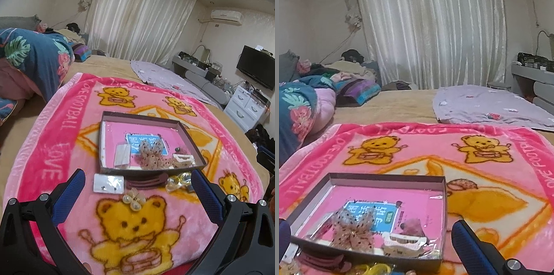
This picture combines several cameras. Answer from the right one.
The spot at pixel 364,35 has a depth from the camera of 260.5 cm.
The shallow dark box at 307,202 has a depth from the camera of 38.5 cm.
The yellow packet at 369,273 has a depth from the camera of 23.6 cm.
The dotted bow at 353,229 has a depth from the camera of 32.3 cm.
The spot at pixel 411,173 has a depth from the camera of 53.9 cm.
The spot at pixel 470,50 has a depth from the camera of 262.0 cm.
